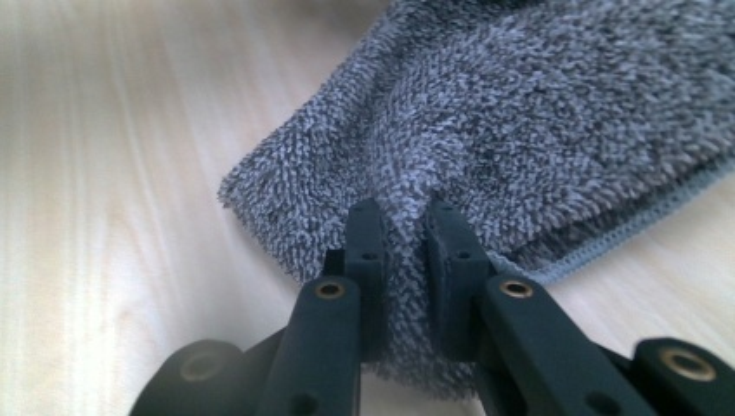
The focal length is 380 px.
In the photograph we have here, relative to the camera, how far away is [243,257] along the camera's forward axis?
0.129 metres

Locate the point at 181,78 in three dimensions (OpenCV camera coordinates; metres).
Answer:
(-0.086, -0.059, 0.173)

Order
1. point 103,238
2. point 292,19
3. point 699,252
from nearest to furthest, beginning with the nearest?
point 699,252 → point 103,238 → point 292,19

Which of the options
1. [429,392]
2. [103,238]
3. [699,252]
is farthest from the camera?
[103,238]

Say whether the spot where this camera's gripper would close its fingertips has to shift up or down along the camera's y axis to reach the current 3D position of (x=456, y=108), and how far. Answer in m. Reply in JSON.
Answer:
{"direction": "up", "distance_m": 0.036}

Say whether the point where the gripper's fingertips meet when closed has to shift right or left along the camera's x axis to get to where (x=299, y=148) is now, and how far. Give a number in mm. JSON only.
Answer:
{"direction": "left", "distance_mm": 29}

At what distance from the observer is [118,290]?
0.129m

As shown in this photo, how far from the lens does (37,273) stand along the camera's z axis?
0.448 ft

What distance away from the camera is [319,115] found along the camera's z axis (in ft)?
0.389

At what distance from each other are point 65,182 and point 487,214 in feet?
0.545

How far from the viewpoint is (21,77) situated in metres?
0.189

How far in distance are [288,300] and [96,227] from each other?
0.278ft

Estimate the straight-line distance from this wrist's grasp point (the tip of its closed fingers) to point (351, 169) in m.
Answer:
0.023

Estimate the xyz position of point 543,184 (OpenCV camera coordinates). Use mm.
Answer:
(46, -6, 98)

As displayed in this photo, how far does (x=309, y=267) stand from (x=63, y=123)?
0.504ft

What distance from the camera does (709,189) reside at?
0.355 feet

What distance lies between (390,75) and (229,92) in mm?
76

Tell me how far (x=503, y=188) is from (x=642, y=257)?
0.049 meters

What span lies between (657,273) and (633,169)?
0.123 feet

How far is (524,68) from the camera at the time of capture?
118 mm

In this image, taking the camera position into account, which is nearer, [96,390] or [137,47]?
[96,390]

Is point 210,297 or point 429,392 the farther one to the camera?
point 210,297

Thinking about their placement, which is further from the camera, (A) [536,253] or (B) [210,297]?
(B) [210,297]

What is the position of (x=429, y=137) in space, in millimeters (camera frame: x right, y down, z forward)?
(18, -20, 108)

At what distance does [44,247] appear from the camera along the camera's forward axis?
5.56 inches

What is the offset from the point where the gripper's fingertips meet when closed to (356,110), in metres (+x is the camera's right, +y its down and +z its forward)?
(-0.012, -0.038, 0.010)

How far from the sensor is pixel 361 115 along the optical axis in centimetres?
12.3
